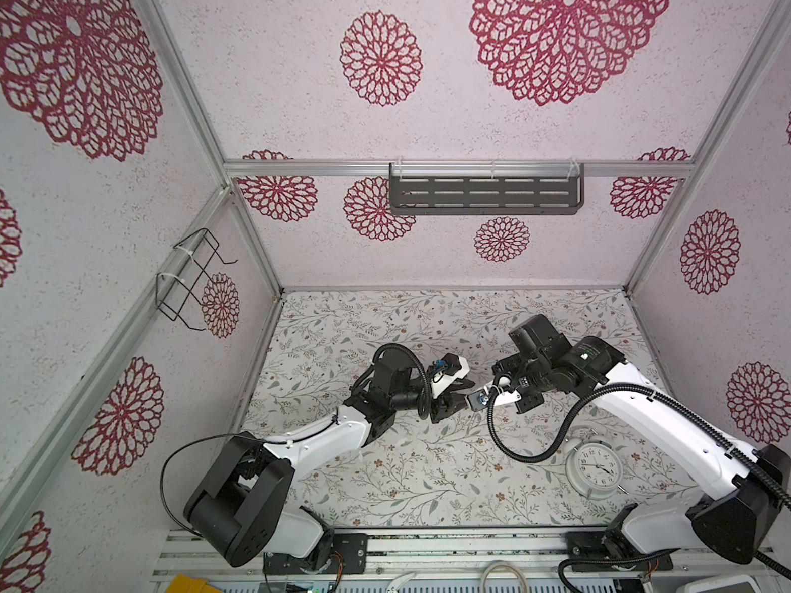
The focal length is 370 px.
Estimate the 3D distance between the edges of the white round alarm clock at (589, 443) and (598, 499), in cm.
11.4
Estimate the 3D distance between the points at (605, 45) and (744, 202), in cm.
45.4
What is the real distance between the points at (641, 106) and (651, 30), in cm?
14.4
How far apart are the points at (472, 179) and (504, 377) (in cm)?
55.5
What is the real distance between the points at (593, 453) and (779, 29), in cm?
92.4
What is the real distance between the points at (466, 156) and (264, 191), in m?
0.547
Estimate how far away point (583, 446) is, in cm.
85.1
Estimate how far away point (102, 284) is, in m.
0.626
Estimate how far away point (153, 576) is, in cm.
73.7
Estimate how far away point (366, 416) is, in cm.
62.2
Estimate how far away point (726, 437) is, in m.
0.438
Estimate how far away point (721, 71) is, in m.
0.801
